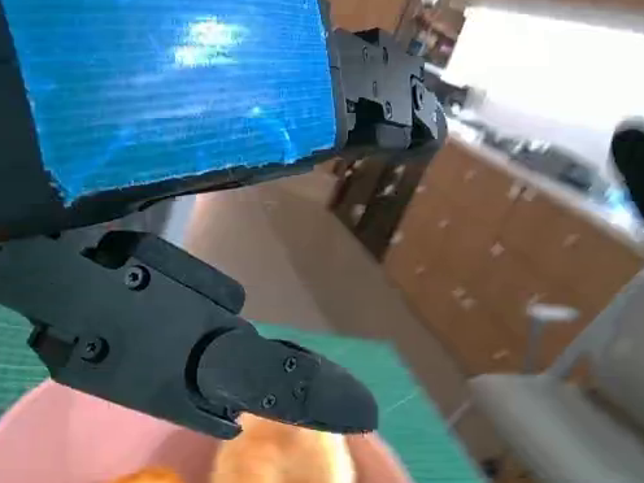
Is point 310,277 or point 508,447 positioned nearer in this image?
point 508,447

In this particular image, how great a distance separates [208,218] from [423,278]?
1015 mm

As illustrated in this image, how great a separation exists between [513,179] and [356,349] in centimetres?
161.0

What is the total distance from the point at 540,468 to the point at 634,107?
1.577 m

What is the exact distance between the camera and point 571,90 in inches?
86.82

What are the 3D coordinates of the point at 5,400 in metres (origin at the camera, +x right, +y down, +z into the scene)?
(-0.203, 0.102, 0.330)

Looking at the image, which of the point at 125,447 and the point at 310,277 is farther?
the point at 310,277

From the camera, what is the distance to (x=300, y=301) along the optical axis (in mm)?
1958

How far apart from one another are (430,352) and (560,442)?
97.0 cm

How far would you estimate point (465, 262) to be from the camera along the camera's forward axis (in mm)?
2069

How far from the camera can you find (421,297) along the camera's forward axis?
88.60 inches

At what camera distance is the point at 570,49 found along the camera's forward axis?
7.383ft

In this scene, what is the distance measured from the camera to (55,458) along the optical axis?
231 mm

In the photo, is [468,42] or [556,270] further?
[468,42]

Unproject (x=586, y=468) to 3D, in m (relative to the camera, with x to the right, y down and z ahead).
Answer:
(0.528, 0.453, 0.986)

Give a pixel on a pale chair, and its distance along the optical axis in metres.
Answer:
[575, 425], 1.134 metres

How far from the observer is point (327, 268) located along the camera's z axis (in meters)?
2.372

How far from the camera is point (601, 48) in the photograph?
6.926 feet
